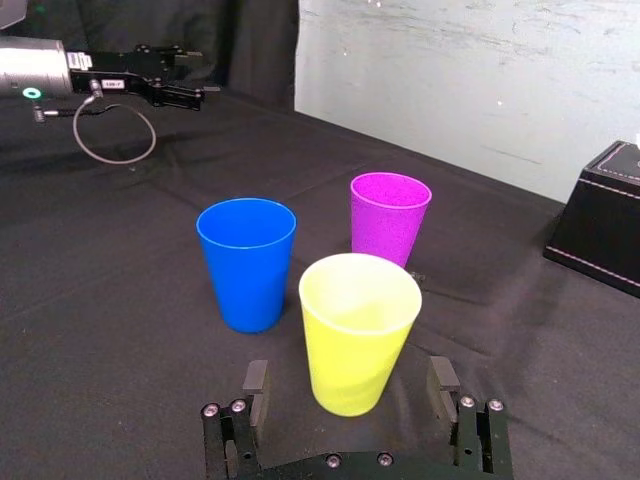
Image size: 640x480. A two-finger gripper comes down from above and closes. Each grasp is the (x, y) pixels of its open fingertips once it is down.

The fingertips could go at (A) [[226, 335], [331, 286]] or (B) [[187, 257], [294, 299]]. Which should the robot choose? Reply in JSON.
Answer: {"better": "B", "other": "misses"}

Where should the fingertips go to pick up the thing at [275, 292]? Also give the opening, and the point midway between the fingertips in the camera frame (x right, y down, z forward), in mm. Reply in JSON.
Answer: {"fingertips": [[184, 282], [311, 277]], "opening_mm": 80, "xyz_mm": [-48, 22, 253]}

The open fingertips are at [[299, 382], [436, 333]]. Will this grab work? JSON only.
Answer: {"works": true}

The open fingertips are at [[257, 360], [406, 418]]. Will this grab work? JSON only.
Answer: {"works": false, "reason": "slips"}

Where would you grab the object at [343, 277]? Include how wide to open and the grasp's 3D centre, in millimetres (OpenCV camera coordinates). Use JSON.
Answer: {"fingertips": [[280, 315], [430, 340]], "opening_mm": 85, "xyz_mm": [17, 46, 221]}

